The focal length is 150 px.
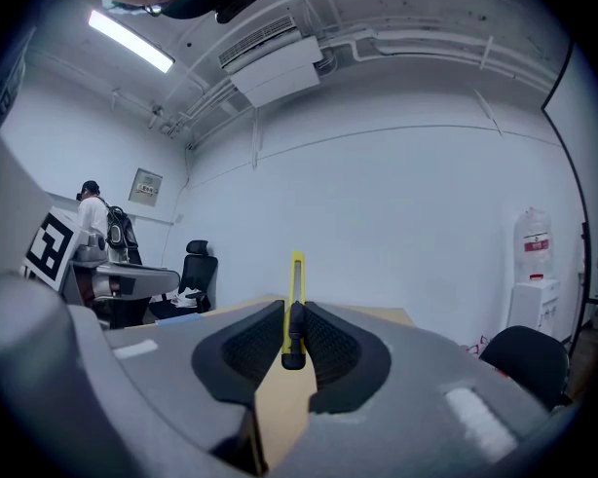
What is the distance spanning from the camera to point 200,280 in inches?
52.46

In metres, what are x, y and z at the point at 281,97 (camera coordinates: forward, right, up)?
(1.400, -0.209, 1.790)

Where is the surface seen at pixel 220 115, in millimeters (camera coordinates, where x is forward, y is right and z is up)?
(1556, -1129, 1775)

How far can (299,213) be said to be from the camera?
1.12 meters

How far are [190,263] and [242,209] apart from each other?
2.840 feet

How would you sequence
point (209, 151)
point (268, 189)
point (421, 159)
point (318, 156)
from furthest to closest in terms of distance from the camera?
point (209, 151) → point (268, 189) → point (318, 156) → point (421, 159)

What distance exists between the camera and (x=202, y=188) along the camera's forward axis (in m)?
1.77

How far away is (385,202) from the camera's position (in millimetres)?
875

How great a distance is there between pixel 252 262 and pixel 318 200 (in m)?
0.77

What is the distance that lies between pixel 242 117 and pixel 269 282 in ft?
6.95

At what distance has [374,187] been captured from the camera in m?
0.91

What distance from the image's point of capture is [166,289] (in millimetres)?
136

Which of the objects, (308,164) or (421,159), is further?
(308,164)

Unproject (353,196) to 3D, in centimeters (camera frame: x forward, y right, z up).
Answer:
(96.9, 37.9, 29.7)

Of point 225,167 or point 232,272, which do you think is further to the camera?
point 225,167

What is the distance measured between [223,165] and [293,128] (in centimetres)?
100.3

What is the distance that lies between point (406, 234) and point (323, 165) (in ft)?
2.56

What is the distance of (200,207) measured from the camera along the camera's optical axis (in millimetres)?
1727

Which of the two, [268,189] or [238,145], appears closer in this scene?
[268,189]

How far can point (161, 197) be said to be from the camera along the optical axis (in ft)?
5.59

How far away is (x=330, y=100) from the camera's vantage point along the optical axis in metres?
1.11

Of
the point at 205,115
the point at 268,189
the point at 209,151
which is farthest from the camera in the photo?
the point at 209,151

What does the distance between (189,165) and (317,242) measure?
2617 millimetres
